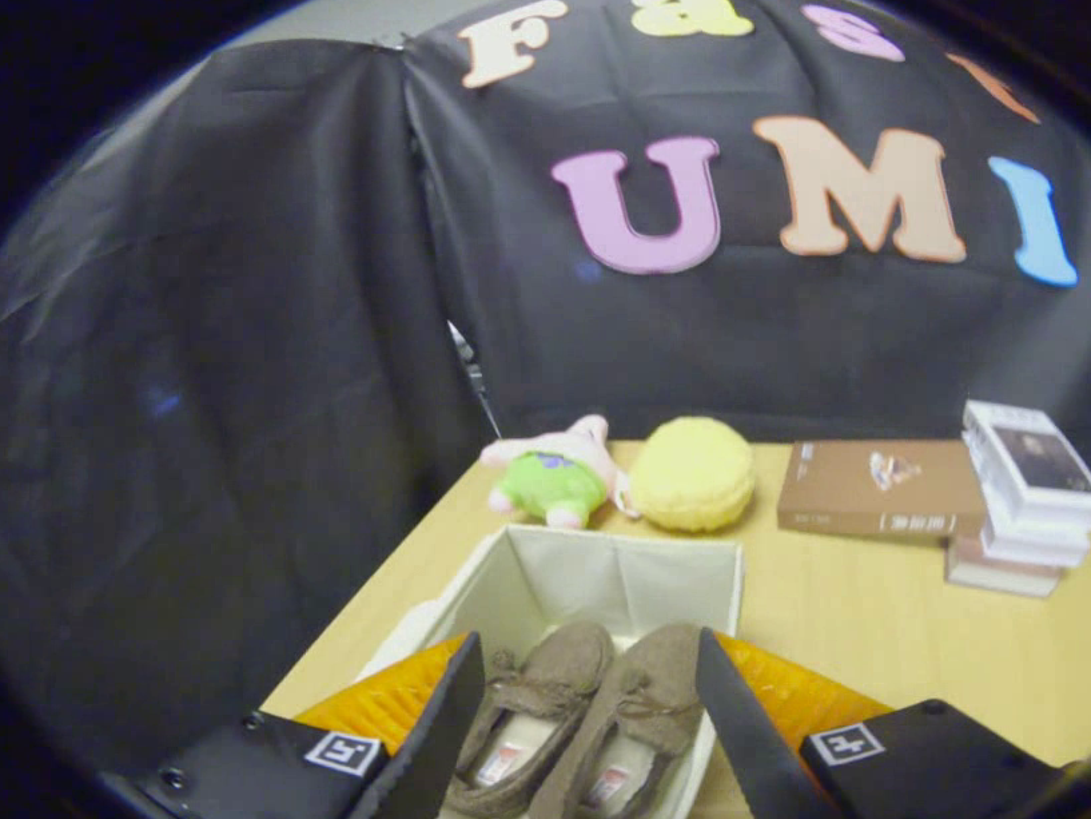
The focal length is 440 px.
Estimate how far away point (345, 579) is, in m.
0.618
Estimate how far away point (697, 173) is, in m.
0.572
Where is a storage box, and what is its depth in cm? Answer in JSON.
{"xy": [546, 576], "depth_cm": 37.2}
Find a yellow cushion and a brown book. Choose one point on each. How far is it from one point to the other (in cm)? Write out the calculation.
Yellow cushion: at (695, 480), depth ≈ 48.6 cm
Brown book: at (896, 486), depth ≈ 44.2 cm
Offset in the image plane ≈ 25.4 cm
Depth offset = 48.6 - 44.2 = 4.4 cm
Straight-line distance = √(offset in the image plane² + depth offset²) = √(25.4² + 4.4²) = 25.8 cm
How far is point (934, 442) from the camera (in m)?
0.488
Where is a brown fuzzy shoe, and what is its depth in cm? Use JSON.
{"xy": [600, 790], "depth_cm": 24.6}
